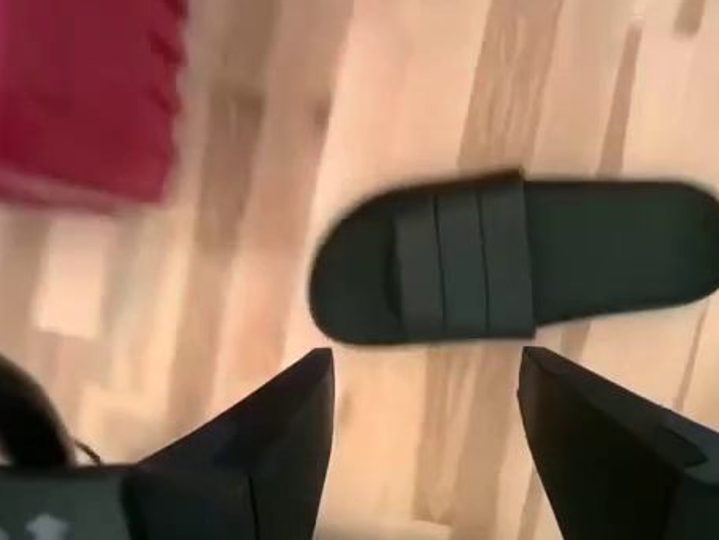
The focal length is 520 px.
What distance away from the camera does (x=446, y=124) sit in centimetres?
33.5

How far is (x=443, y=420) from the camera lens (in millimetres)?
336

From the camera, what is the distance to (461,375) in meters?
0.335

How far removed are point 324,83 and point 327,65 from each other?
0.038ft

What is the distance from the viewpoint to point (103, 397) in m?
0.354

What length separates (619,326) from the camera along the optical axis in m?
0.326

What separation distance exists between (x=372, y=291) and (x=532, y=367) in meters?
0.221

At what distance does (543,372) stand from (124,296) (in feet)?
1.067

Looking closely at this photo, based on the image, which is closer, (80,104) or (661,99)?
(80,104)

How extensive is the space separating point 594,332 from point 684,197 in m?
0.101

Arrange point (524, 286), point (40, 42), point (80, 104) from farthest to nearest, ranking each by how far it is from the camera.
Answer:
point (524, 286)
point (80, 104)
point (40, 42)

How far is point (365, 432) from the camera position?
34.0 centimetres

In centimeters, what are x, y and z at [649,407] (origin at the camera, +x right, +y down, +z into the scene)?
(4.3, 2.1, 7.4)

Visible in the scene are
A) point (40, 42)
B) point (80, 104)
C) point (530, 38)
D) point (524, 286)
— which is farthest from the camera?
point (530, 38)

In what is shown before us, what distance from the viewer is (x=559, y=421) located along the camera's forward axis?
84 millimetres

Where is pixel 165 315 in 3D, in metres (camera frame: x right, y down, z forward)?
(-0.130, 0.031, 0.351)

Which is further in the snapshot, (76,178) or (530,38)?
(530,38)

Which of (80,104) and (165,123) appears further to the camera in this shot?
(165,123)

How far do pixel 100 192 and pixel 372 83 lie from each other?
18.0 centimetres

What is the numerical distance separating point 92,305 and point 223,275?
0.092 meters

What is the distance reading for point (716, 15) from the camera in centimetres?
32.0

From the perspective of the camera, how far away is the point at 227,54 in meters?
0.346

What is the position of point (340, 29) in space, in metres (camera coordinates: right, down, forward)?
(-0.012, -0.158, 0.341)
